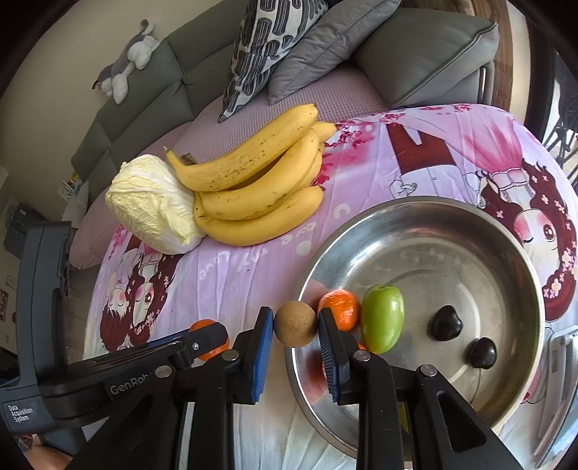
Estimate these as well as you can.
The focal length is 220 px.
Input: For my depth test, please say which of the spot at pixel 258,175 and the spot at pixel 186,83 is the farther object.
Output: The spot at pixel 186,83.
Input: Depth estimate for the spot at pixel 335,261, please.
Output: 20.5 cm.
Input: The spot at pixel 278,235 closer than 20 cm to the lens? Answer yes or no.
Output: No.
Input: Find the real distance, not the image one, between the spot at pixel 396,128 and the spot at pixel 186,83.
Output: 101.8 cm.
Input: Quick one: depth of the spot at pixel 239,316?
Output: 24.7 cm.
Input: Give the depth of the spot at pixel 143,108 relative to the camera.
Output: 80.5 cm.
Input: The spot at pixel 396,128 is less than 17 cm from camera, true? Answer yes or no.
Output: No.
